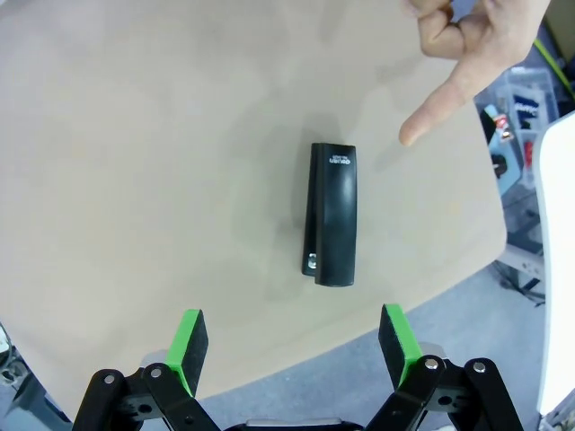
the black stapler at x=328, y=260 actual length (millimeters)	109
